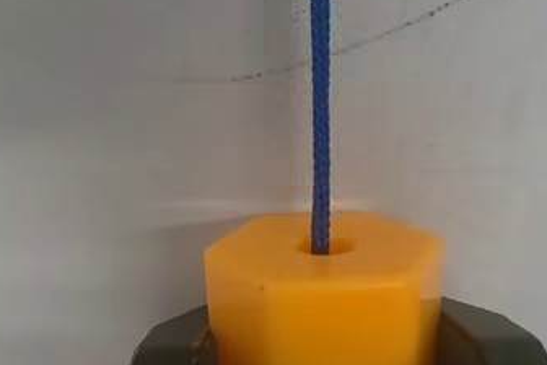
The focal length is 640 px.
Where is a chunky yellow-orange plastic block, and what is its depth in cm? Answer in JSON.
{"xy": [323, 336], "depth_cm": 7.6}
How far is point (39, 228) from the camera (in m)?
0.102
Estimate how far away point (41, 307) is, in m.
0.107
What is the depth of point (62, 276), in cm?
10.5
